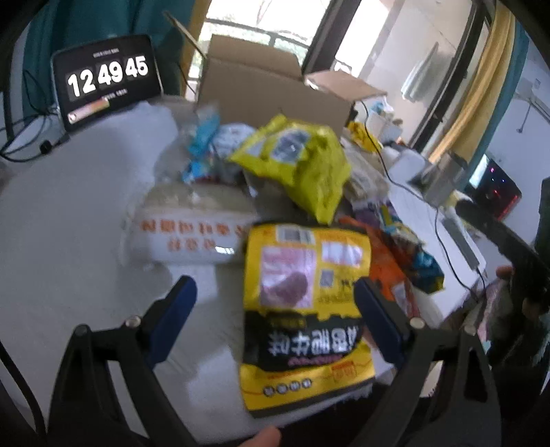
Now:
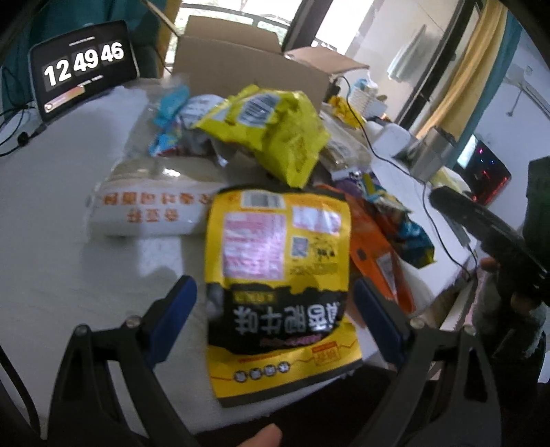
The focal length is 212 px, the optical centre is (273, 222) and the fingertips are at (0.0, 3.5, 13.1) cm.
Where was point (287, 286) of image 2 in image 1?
[315, 313]
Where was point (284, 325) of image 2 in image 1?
[311, 346]
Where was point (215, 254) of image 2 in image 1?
[253, 285]
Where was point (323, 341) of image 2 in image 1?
[342, 361]
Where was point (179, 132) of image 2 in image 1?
[212, 161]
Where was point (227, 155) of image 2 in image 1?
[257, 186]
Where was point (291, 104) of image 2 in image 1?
[320, 142]
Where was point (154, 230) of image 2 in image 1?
[193, 258]
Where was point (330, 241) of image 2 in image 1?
[352, 272]
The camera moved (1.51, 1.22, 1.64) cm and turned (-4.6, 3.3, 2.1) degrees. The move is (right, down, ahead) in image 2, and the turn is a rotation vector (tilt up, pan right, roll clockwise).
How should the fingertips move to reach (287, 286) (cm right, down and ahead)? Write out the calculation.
Match in image 1: (315, 313)
Lens distortion: too large to triangulate
Depth ≈ 12.9 cm
Right of the camera = (x - centre x) × depth / focal length = (287 - 273) × 12.9 / 212 = 0.9 cm
Down from the camera = (y - centre y) × depth / focal length = (286 - 222) × 12.9 / 212 = 3.9 cm
From the fingertips = (right, down, depth) - fingertips = (0.9, 3.9, 12.9) - (0.0, 3.5, 13.1) = (0.9, 0.4, -0.2) cm
Is that point where the fingertips would close? yes
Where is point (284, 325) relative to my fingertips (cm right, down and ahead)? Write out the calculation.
Match in image 1: (311, 346)
Lens distortion: too large to triangulate
Depth ≈ 12.0 cm
Right of the camera ≈ 0.7 cm
Down from the camera ≈ 6.3 cm
From the fingertips = (right, down, depth) - fingertips = (0.7, 6.3, 12.0) - (0.0, 3.5, 13.1) = (0.7, 2.8, -1.1) cm
Is that point where the fingertips would close? no
